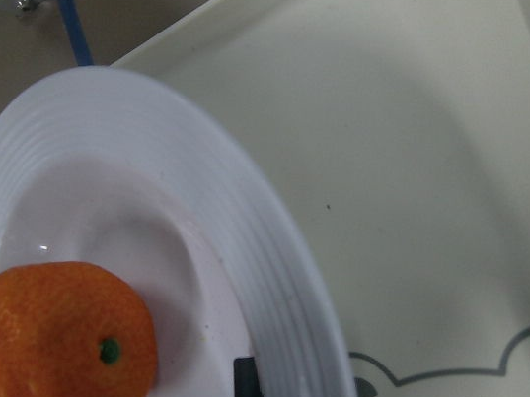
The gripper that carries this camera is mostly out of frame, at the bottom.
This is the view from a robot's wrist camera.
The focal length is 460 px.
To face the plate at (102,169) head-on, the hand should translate 0.067 metres to the left and 0.075 metres up.
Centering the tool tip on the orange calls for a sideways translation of 0.092 metres to the left.
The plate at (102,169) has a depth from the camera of 0.197 metres.
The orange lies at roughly 0.202 metres from the camera.
